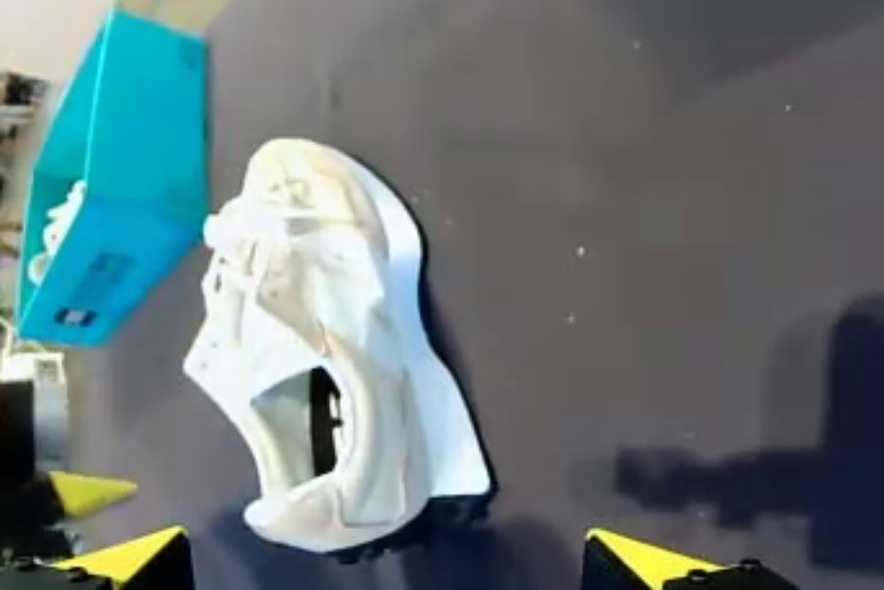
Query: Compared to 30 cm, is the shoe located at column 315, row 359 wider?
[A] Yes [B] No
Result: B
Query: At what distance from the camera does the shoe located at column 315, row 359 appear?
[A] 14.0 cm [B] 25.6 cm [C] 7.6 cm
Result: B
